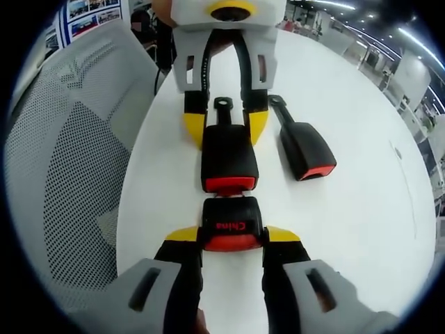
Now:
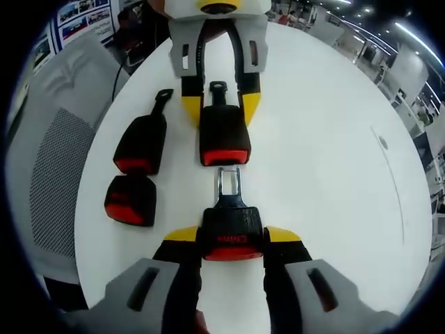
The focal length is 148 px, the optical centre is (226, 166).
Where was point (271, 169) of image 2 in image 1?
[335, 185]
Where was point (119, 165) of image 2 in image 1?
[210, 184]
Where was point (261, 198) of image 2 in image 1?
[332, 210]
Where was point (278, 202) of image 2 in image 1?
[342, 211]
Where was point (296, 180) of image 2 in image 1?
[350, 193]
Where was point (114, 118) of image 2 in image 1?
[162, 122]
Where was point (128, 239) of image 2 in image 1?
[216, 265]
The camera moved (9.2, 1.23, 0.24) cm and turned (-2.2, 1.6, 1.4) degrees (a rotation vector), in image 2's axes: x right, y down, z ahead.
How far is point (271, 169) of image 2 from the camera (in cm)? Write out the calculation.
Same point in image 1: (335, 185)
Lens distortion: too large to triangulate
Estimated depth ≈ 16.3 cm
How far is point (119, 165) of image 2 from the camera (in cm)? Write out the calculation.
Same point in image 1: (210, 184)
Lens distortion: too large to triangulate
Estimated depth ≈ 12.2 cm
